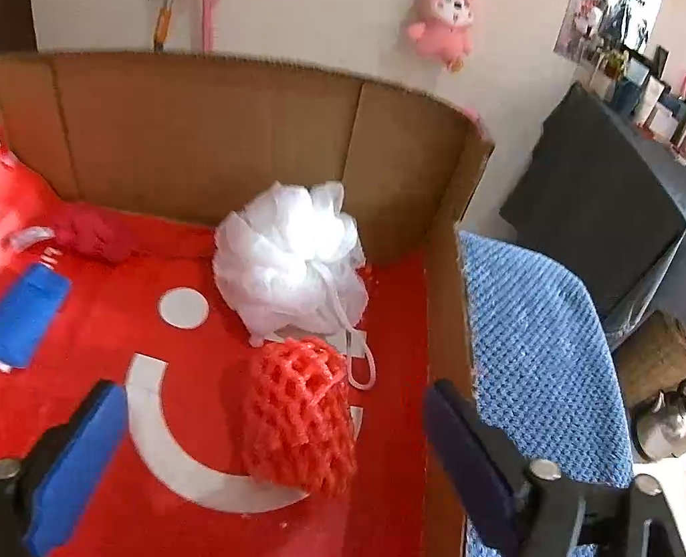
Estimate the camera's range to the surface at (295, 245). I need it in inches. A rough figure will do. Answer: 9 inches
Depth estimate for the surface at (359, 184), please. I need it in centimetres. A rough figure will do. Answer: 26 centimetres
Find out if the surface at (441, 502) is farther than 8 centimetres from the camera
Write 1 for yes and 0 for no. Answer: 1
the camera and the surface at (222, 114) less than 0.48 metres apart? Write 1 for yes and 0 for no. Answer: 1
